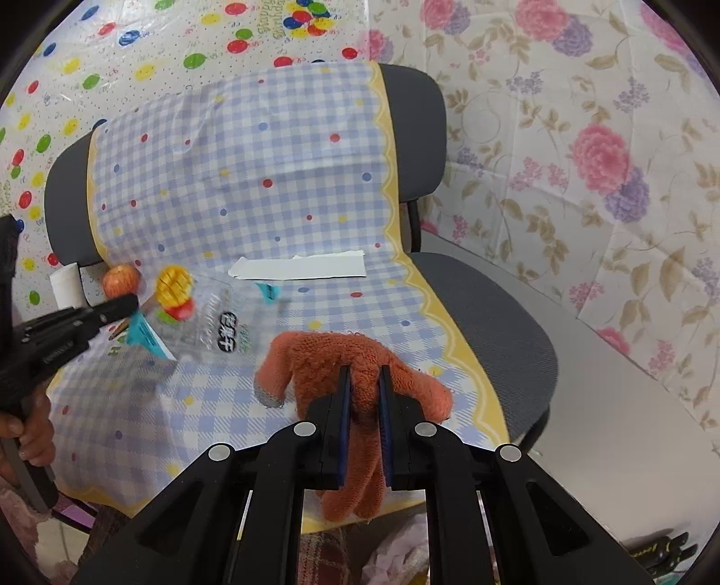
Which of these is closer to the viewer: the spot at (278, 362) or the spot at (256, 137)? The spot at (278, 362)
Looking at this photo, what's the depth of the spot at (307, 127)? Round it. 0.37 m
From this vantage point, how far off is the spot at (138, 202)? Round it. 0.33 m
the spot at (450, 386) vs the spot at (259, 531), which is further away The spot at (450, 386)
What's the depth to the spot at (211, 252)? Round it. 0.42 m
